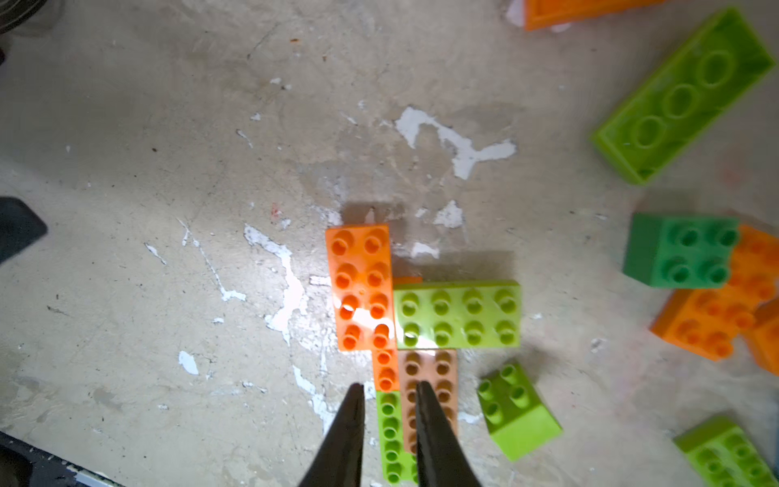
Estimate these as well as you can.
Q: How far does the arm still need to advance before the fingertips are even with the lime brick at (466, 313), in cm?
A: About 4.8 centimetres
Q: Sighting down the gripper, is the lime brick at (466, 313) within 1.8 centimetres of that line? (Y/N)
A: N
